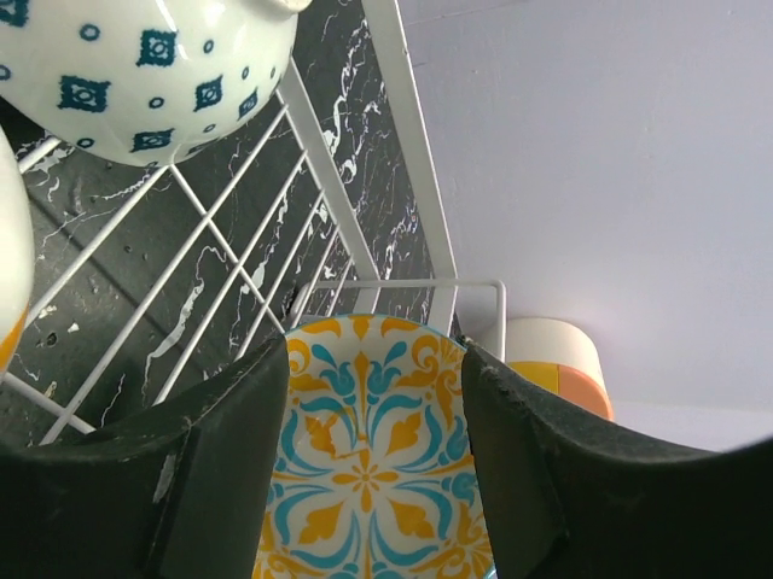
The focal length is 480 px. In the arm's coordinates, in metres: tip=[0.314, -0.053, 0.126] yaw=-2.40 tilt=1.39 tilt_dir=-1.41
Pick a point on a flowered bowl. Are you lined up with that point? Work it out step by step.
Flowered bowl: at (375, 499)
Where the gripper would land, going straight down: (101, 347)
Error right in the picture ≈ 0.058 m
Error up in the picture ≈ -0.065 m
Picture right, in the arm's axes = (cos(yaw), sin(yaw)) = (cos(-2.40), sin(-2.40)) = (-0.737, -0.675)
Picture up, in the arm's axes = (-sin(yaw), cos(yaw)) = (0.675, -0.737)
Move = error right × picture right + error up × picture up = 0.058 × (-0.737, -0.675) + (-0.065) × (0.675, -0.737) = (-0.087, 0.009) m
New position = tip + move = (0.314, -0.053) + (-0.087, 0.009) = (0.227, -0.044) m
Distance to move = √((-0.087)² + 0.009²) = 0.087 m
Lined up (within 0.02 m)? 0.087 ≥ 0.02, so no
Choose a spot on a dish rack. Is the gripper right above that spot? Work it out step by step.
Dish rack: at (384, 30)
Where the gripper would land, going straight down: (101, 347)
Error right in the picture ≈ 0.041 m
Error up in the picture ≈ 0.138 m
Picture right, in the arm's axes = (cos(yaw), sin(yaw)) = (cos(-2.40), sin(-2.40)) = (-0.737, -0.675)
Picture up, in the arm's axes = (-sin(yaw), cos(yaw)) = (0.675, -0.737)
Move = error right × picture right + error up × picture up = 0.041 × (-0.737, -0.675) + 0.138 × (0.675, -0.737) = (0.063, -0.129) m
New position = tip + move = (0.314, -0.053) + (0.063, -0.129) = (0.377, -0.182) m
Distance to move = √(0.063² + (-0.129)²) = 0.144 m
Lined up (within 0.02 m)? 0.144 ≥ 0.02, so no
